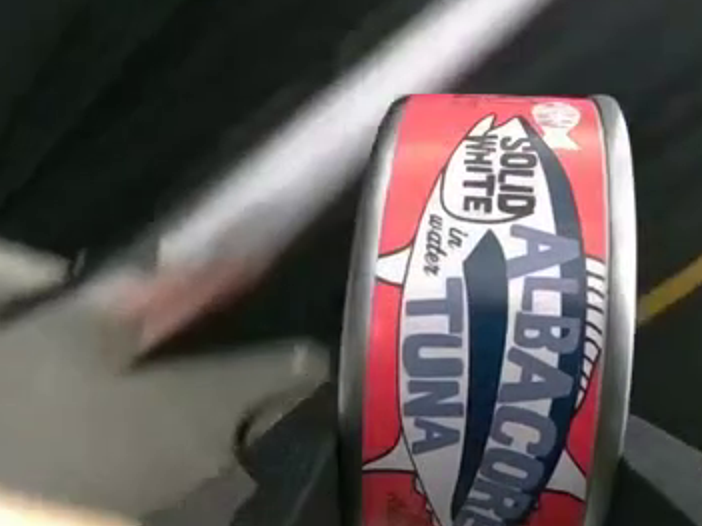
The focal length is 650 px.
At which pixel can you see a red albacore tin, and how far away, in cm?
(489,343), 7.3 cm

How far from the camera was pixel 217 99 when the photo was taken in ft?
3.845

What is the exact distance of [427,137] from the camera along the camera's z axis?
87mm

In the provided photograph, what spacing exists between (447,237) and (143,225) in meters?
1.436

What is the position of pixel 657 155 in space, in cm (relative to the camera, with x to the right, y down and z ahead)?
(55.9, -19.7, 116.6)

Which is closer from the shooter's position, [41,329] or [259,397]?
[41,329]

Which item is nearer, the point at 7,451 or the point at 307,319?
the point at 7,451

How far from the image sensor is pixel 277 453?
75 mm

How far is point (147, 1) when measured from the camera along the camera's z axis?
3.344 ft

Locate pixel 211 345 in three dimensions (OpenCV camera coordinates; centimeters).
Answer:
(-36.3, 21.5, 170.1)

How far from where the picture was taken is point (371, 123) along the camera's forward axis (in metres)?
1.135

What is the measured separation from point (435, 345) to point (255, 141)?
1220 millimetres

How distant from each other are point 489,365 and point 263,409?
1.833 m

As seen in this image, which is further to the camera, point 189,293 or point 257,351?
point 257,351

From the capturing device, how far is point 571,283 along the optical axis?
0.074m

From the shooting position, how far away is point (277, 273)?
1.405 meters

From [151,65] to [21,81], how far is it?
0.217m

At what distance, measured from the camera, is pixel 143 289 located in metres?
1.617
